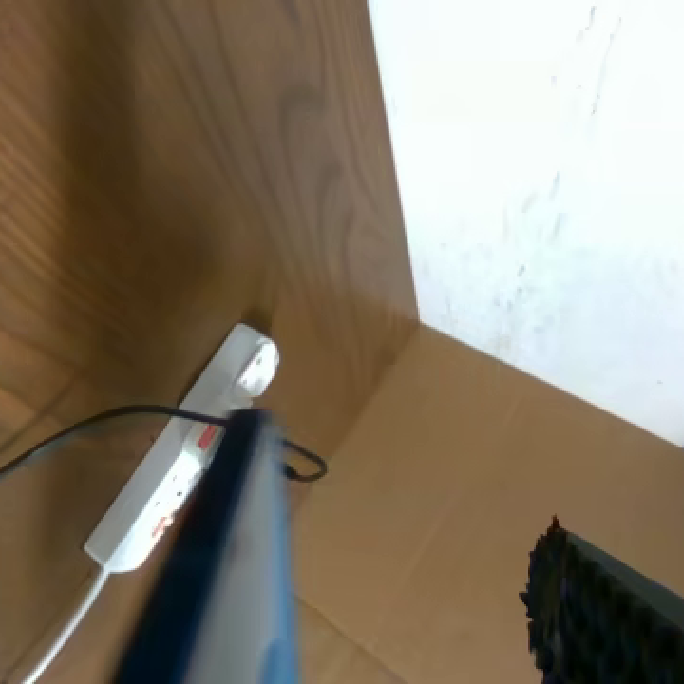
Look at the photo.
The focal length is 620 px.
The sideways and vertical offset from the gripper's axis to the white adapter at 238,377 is 2 cm left and 15 cm down.
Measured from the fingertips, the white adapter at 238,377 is 36 cm away.
